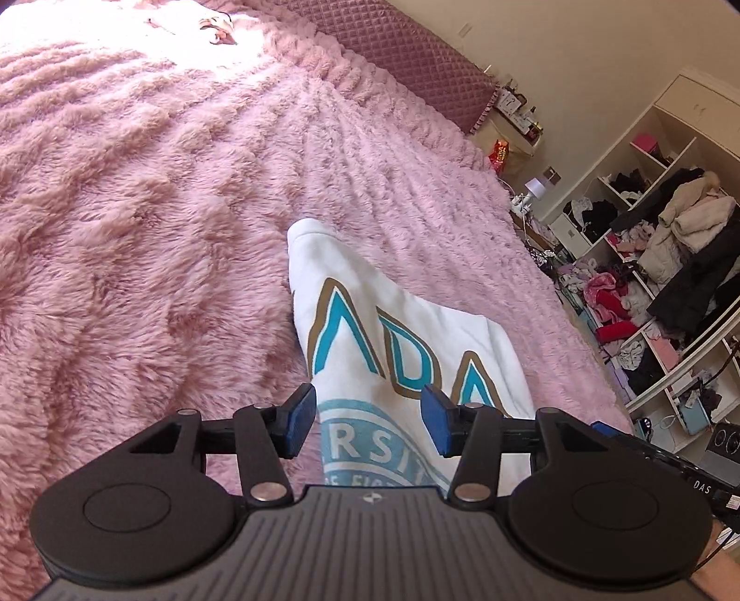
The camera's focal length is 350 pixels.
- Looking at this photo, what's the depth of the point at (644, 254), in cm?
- around 167.0cm
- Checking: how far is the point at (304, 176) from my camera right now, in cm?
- around 43.0cm
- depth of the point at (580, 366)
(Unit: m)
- around 0.612m
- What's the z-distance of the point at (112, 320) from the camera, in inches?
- around 6.1in
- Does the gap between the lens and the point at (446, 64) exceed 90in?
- no
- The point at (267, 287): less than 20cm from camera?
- no
